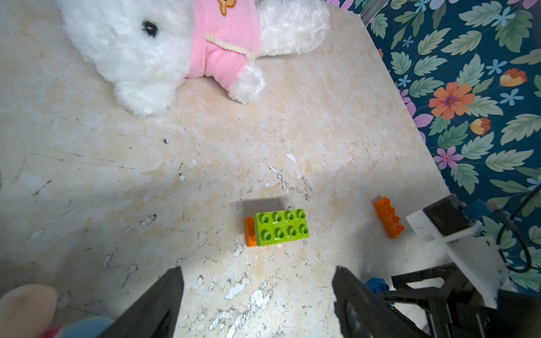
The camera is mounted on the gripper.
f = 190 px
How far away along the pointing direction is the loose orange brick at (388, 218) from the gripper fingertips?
0.202 meters.
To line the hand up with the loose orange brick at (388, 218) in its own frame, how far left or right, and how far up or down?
Right by 0.227 meters, down by 0.135 meters.
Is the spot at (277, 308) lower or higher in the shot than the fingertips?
Lower.
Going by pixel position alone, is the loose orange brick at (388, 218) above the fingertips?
Yes.
